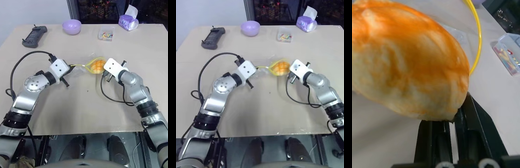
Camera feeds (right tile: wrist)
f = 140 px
Seen from the camera, pixel 401,28 lies at a depth of 6 centimetres.
The depth of the orange snack at 397,55 is 6 centimetres.
Pixel 494,52 has a depth from the camera of 34 centimetres.
In this photo, of pixel 416,95 and pixel 353,132, the more distant one is pixel 353,132.
